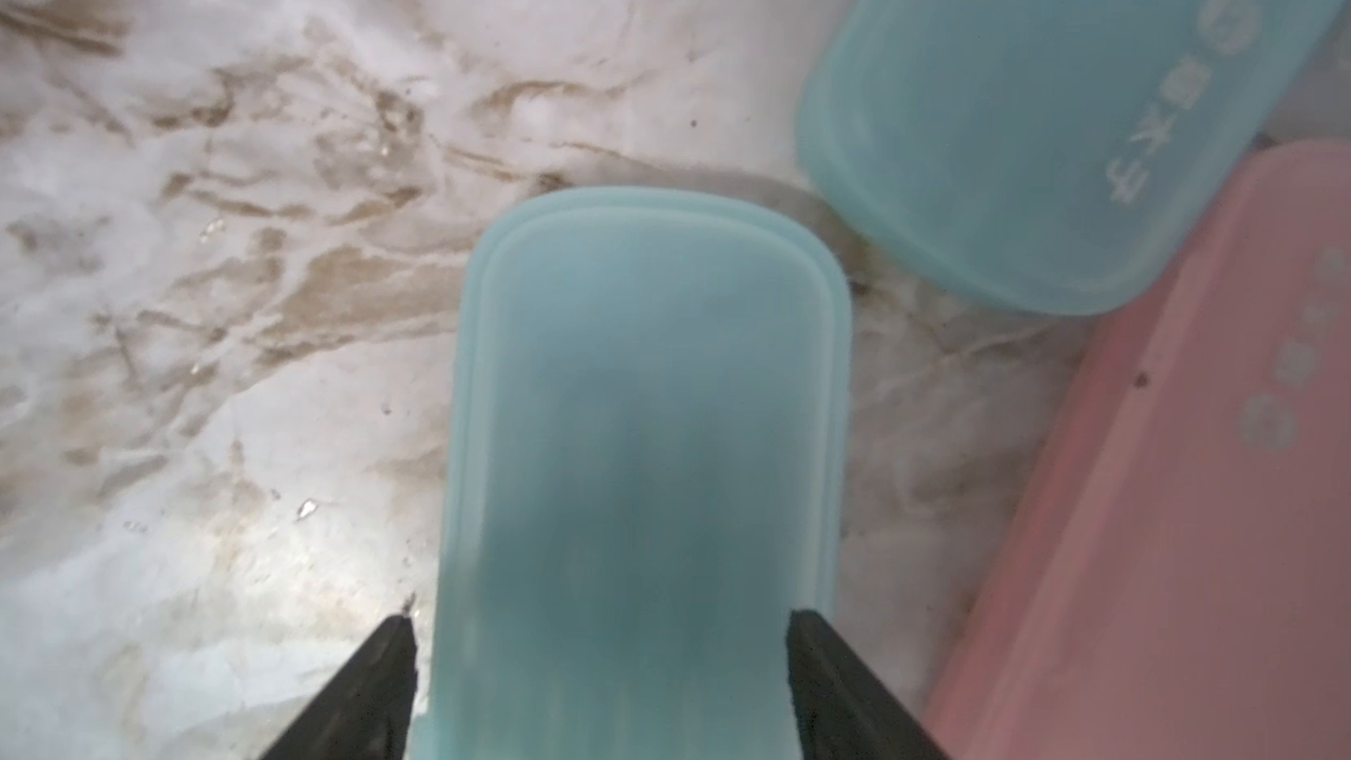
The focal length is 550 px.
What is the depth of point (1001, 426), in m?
0.119
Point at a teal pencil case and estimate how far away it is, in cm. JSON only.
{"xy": [643, 371], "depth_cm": 11.5}
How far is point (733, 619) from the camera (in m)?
0.114
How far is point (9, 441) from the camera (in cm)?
11.5
